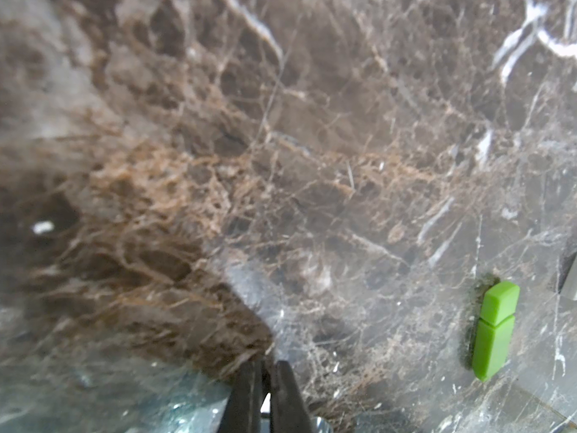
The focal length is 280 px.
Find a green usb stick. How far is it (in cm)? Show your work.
Position in the image: (494, 328)
Edges: (482, 381), (506, 281)
Size in the image = √((506 - 482)² + (381 - 281)²) = 103 px
Actual size ≈ 6.0 cm
Distance from the camera = focal length × actual size / size in the image = 280 × 6.0 / 103 = 16.3 cm
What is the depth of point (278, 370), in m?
0.088
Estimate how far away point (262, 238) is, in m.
0.085
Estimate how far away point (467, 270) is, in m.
0.141
